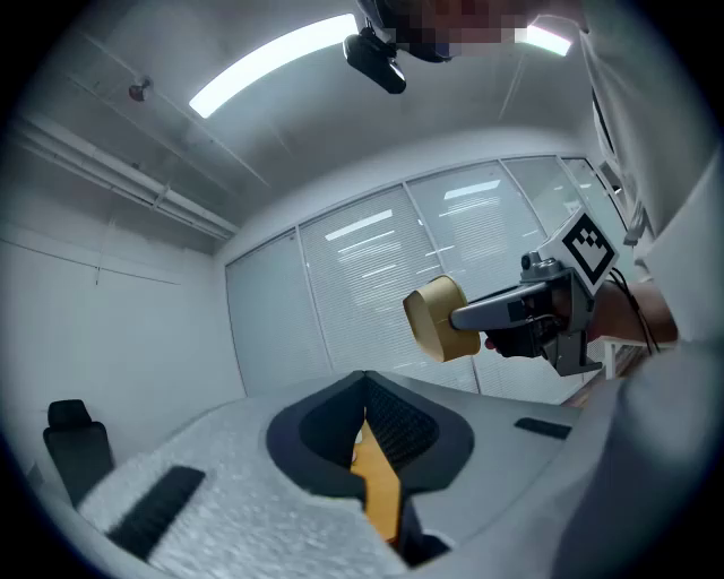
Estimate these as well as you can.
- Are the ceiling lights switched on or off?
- The ceiling lights are switched on.
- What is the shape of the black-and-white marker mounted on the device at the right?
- The marker is square.
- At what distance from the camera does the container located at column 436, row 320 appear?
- The depth is 0.6 ft.
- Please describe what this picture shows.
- A wide-angle view of a white room with glass partitions shows a dark gripper in the foreground and, on the right, a person operating a second gripper near a pale yellow object.
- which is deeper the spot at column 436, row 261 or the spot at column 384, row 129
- The spot at column 384, row 129 lies farther out.
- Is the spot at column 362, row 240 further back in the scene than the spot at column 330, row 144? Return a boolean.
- False
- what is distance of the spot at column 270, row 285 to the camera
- Depth: 5.3 ft.
